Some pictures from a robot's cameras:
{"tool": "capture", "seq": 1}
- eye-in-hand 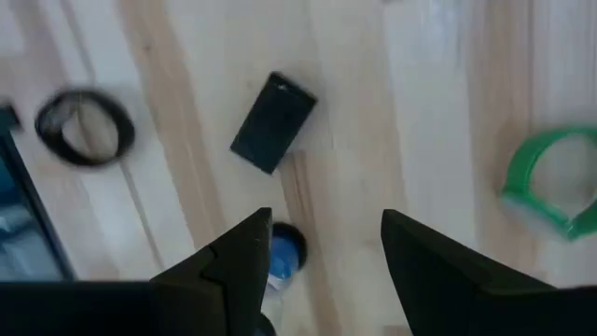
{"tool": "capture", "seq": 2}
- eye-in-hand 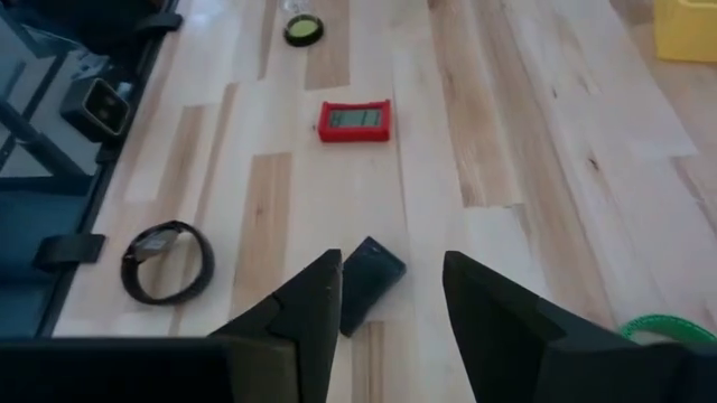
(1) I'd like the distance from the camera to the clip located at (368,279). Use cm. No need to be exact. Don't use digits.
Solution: twenty-four centimetres
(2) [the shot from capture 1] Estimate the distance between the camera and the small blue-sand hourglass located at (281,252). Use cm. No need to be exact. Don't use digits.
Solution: twenty-two centimetres
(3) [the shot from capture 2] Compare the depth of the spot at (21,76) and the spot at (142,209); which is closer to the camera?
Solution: the spot at (142,209)
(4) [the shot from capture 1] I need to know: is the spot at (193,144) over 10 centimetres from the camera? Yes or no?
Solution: yes
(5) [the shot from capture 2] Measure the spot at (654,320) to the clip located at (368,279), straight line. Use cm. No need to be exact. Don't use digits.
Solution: seventeen centimetres
